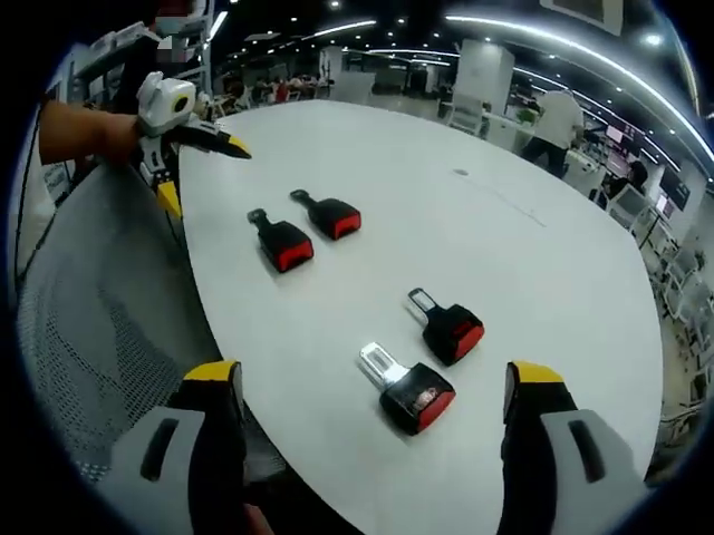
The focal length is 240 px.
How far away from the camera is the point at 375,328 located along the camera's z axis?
0.23 metres

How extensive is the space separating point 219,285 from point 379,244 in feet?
0.69

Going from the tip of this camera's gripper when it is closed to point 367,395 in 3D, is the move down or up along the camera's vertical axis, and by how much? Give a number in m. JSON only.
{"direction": "down", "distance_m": 0.042}

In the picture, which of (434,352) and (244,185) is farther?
(244,185)

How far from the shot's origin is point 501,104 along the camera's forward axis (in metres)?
2.39

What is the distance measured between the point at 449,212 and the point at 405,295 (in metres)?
0.23

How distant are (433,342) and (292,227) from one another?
20.8cm

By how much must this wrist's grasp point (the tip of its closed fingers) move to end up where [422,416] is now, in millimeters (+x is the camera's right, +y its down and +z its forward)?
(39, 46, 21)

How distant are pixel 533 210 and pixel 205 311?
0.70 m

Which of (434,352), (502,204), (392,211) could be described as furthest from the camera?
(502,204)

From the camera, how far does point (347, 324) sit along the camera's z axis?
0.22m

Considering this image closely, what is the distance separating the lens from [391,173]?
19.22 inches

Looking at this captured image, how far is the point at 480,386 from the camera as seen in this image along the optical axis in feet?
0.60

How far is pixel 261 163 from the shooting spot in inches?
19.06

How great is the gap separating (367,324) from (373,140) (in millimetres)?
603

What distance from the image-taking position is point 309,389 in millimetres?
175

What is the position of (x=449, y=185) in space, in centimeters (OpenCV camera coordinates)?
(19.3, -18.9, 48.9)

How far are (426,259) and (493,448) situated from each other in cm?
23.9

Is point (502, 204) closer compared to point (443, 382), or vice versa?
point (443, 382)

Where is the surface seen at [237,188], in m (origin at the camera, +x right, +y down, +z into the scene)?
(-0.246, -0.156, 0.396)

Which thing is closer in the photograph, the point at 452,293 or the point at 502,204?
the point at 452,293

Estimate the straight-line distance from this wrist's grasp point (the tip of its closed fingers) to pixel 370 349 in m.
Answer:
0.08

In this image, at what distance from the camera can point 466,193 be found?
477 millimetres

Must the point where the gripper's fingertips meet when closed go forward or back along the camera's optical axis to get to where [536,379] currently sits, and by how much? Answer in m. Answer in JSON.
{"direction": "back", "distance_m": 0.054}

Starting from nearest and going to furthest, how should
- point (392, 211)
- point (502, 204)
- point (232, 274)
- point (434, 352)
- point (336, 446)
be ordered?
point (336, 446)
point (434, 352)
point (232, 274)
point (392, 211)
point (502, 204)

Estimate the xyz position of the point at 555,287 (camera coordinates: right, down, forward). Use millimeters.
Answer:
(307, 29, 289)

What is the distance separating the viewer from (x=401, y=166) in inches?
20.56
